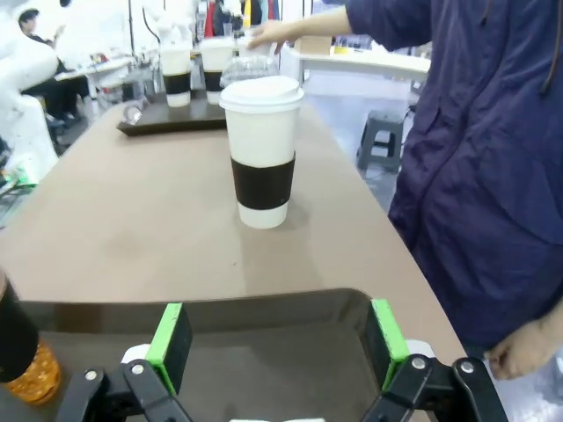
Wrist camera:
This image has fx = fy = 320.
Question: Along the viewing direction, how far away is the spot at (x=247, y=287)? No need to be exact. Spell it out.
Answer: thirty-one centimetres

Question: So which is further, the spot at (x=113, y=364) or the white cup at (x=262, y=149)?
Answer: the white cup at (x=262, y=149)

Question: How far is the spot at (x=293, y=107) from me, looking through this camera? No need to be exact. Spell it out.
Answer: thirty centimetres

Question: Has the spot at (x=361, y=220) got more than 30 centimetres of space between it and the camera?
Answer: yes

